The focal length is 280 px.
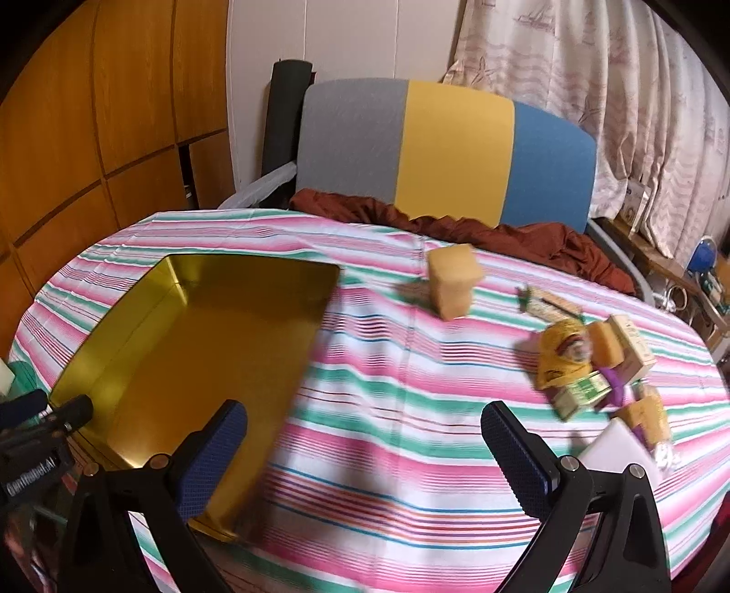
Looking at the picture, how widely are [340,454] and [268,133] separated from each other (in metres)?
1.215

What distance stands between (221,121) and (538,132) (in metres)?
1.372

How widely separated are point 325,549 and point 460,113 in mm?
1080

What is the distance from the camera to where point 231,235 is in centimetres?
46.4

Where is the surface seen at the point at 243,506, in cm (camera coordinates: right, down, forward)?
(-9.2, 14.3, 16.6)

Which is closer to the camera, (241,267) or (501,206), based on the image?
(241,267)

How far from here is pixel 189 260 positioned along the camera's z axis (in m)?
0.334

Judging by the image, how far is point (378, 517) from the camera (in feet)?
0.535

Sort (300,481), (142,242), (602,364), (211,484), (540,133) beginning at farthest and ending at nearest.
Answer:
(540,133)
(142,242)
(602,364)
(300,481)
(211,484)

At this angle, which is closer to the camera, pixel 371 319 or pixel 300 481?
pixel 300 481

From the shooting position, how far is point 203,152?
934 mm

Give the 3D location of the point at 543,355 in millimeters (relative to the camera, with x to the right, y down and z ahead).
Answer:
(189, 38, 251)

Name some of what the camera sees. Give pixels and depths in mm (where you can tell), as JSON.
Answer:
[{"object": "empty gold tin box", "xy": [110, 319]}, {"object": "tan block", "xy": [454, 285], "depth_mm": 284}, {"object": "yellow toy", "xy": [564, 351], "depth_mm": 223}, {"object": "dark red cloth", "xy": [456, 224], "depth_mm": 469}, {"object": "green-labelled packet", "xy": [582, 395], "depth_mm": 211}]

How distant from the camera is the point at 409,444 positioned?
0.212 metres

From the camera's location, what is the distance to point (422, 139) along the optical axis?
783 mm

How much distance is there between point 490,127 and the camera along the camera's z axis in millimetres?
711

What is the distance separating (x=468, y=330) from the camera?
0.312m

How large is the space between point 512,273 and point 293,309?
13.53 inches
